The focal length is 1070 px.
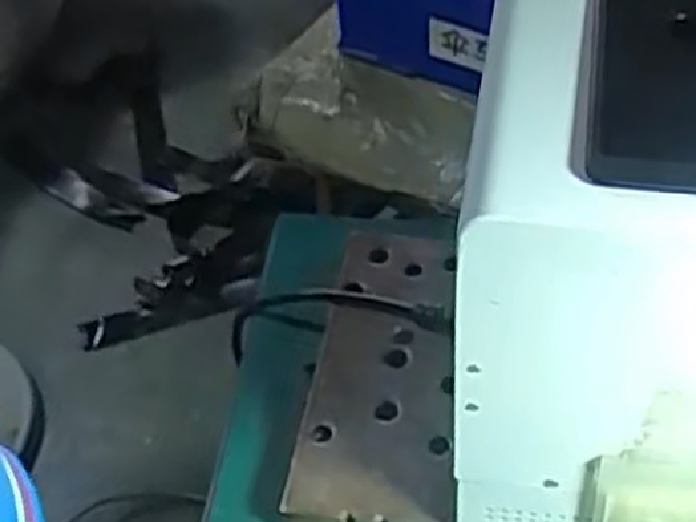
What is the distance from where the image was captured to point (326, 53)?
1.322m

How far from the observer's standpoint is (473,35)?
124.7cm

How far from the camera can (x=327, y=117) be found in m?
1.285

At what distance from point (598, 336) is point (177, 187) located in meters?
1.801

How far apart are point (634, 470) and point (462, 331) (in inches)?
5.03

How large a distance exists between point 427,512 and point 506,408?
0.143 m

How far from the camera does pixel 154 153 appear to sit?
2.371m

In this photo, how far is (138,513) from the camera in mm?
1641

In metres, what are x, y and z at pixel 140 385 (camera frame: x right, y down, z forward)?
(-0.341, 0.209, 1.845)

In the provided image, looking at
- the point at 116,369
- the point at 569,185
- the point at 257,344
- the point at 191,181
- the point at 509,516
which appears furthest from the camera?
the point at 191,181

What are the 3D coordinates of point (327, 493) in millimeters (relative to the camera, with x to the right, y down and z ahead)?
(-12, 139, 642)

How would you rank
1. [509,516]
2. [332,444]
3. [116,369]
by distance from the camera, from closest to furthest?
[509,516], [332,444], [116,369]

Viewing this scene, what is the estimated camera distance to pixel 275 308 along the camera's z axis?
76.9 cm

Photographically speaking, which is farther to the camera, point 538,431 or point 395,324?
point 395,324

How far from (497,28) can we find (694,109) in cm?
13.0

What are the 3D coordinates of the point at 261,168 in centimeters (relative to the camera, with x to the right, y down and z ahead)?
(-17.1, -18.7, 221.3)

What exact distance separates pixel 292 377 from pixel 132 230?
1450mm

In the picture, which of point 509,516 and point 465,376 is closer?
point 465,376

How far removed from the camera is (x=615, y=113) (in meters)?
0.654

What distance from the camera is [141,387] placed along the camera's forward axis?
1834mm

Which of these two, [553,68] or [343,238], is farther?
[343,238]

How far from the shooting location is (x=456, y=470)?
1.866 feet

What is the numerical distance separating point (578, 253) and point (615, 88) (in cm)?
24.9
